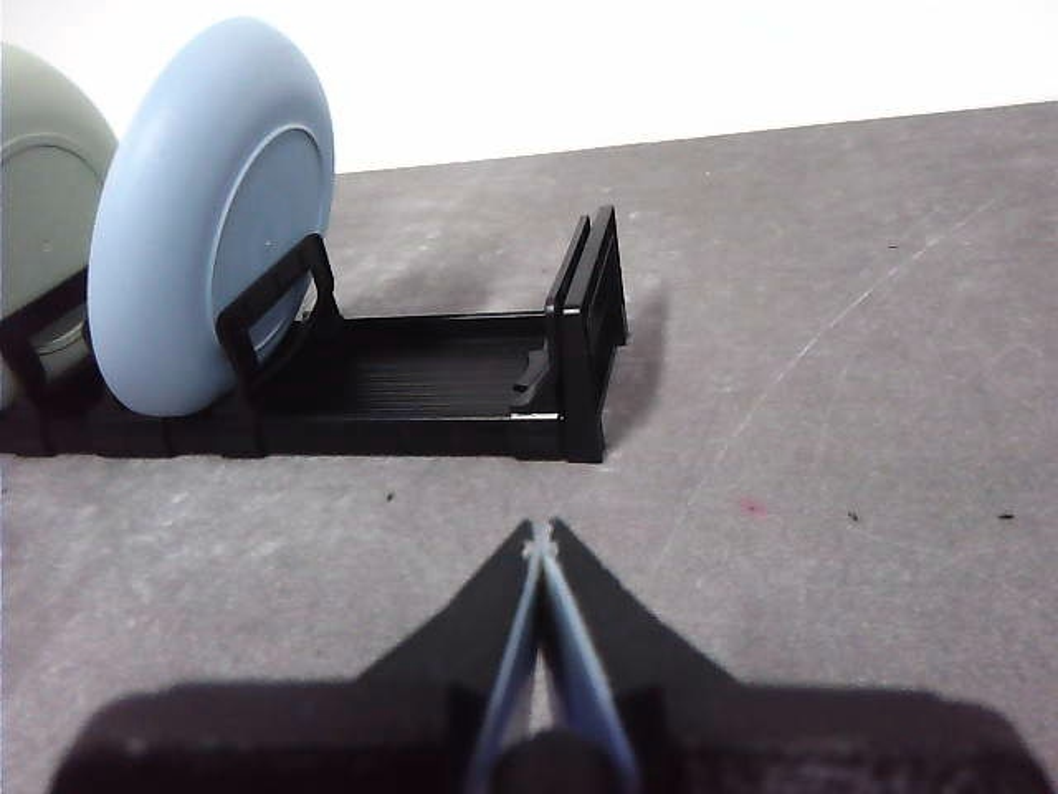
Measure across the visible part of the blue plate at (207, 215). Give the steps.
True size ≈ 17.6 cm
Edge pixels: (106, 383), (299, 52)
Apparent size = √((299 − 106)² + (383 − 52)²) = 383 px
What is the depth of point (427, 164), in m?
0.80
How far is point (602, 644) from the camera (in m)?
0.09
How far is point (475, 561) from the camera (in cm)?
29.9
